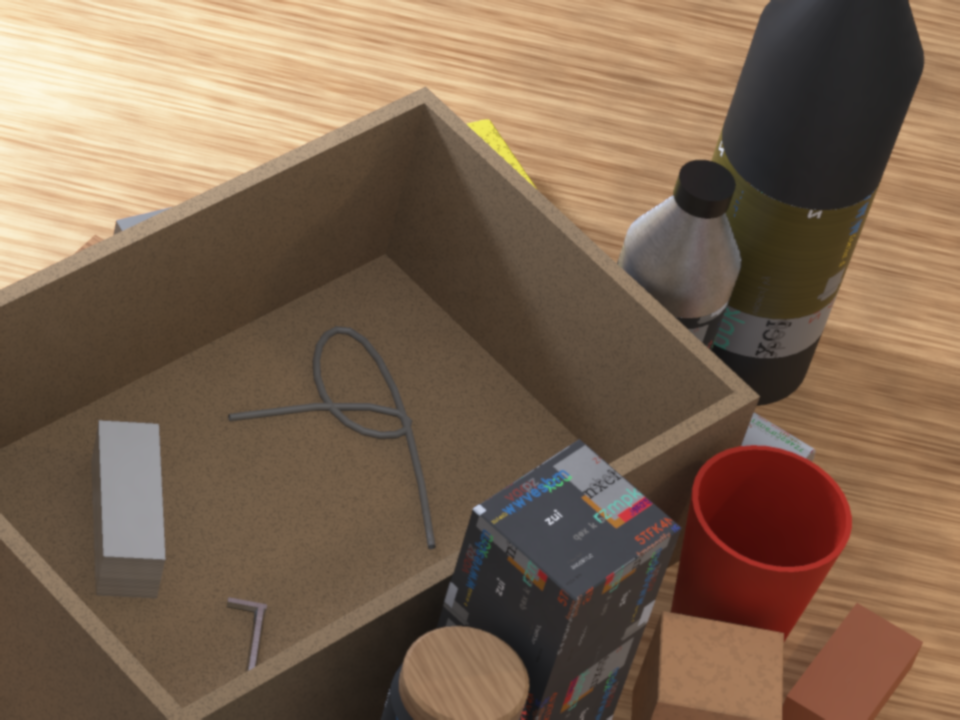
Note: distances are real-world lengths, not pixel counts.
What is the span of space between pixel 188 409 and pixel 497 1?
0.40 meters

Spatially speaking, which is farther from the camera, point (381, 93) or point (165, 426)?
point (381, 93)

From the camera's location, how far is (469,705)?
1729mm

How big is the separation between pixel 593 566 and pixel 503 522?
0.05 meters

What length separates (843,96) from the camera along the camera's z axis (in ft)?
6.34

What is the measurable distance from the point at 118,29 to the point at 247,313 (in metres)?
0.24

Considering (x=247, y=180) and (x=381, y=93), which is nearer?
(x=247, y=180)

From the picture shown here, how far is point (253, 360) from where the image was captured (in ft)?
6.72

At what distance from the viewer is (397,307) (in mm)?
2097

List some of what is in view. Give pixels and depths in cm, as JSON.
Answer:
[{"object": "cup", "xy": [763, 528], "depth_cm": 197.1}]

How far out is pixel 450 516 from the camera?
2.00 metres

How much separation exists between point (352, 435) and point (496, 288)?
11.3cm

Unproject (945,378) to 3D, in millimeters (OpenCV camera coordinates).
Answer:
(261, 10, 2148)

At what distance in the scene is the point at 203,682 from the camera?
1.90 metres

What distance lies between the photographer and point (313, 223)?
2043mm

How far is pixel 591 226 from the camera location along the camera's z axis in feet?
7.13

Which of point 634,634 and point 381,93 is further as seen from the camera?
point 381,93

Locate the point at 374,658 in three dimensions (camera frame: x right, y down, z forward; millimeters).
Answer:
(-50, 142, 1825)
